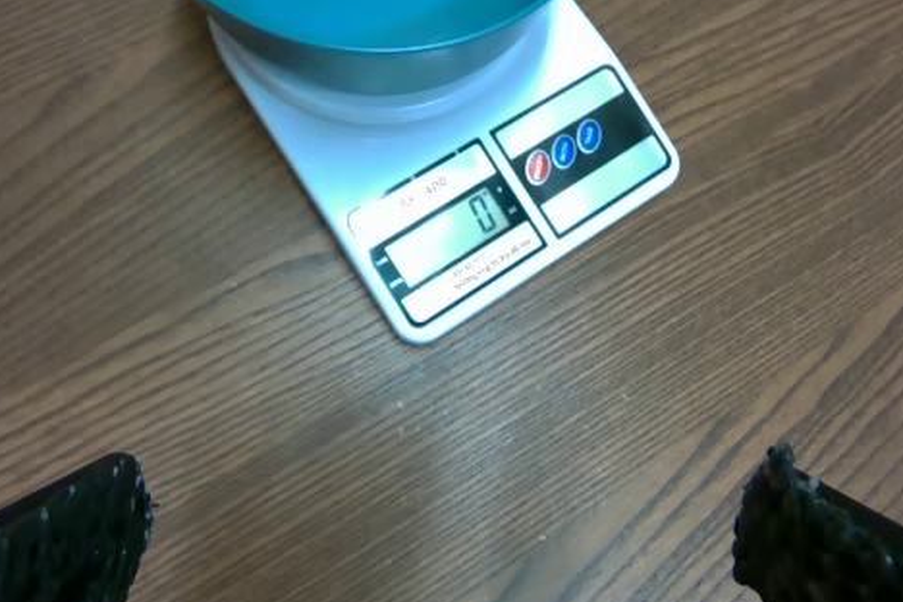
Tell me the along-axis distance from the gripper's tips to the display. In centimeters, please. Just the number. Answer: 17.7
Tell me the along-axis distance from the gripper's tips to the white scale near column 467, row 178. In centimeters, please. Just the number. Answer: 18.6
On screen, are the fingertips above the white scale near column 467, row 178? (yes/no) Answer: No
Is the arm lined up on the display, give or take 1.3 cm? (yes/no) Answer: No
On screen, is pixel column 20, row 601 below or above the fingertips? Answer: Below
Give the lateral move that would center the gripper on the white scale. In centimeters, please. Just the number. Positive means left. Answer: -0.5
